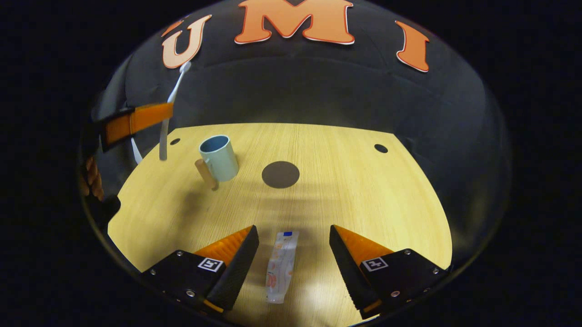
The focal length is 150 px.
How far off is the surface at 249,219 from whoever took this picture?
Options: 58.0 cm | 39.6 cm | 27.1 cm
27.1 cm

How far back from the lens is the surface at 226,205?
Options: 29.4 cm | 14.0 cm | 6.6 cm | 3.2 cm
29.4 cm

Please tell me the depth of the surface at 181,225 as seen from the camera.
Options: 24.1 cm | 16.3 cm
24.1 cm

